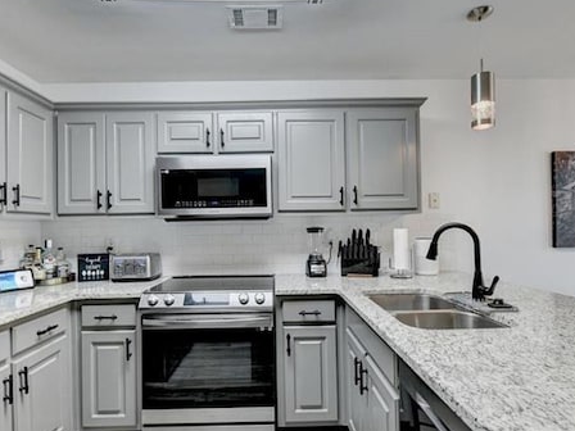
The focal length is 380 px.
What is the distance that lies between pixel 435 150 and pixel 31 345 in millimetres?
2990

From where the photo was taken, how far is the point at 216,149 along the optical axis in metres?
2.62

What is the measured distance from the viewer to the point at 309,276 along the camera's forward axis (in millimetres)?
2786

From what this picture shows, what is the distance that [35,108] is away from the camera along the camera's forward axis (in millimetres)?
2326

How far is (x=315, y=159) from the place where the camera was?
267 cm

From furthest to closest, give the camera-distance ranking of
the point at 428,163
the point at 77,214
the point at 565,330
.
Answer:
the point at 428,163 > the point at 77,214 > the point at 565,330

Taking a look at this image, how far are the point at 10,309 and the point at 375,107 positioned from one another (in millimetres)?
2470

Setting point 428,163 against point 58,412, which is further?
point 428,163

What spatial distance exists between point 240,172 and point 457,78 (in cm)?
190

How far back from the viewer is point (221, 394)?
216cm

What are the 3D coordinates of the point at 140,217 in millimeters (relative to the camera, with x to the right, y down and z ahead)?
(-1128, 14, 2812)

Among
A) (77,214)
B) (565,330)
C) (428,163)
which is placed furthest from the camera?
(428,163)

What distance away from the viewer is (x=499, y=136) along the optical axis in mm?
3100

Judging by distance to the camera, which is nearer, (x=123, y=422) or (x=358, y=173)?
(x=123, y=422)

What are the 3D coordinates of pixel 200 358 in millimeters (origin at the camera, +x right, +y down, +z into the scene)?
(-509, 833, 2156)

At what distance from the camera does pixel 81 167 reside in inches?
101

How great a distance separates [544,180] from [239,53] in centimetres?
256

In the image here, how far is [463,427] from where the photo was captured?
0.88m

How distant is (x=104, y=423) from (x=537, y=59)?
3702 millimetres

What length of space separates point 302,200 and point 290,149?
369 millimetres

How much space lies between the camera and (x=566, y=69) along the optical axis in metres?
2.95

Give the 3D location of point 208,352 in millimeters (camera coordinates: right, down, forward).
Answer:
(-464, 795, 2157)

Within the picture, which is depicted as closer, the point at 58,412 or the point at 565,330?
the point at 565,330
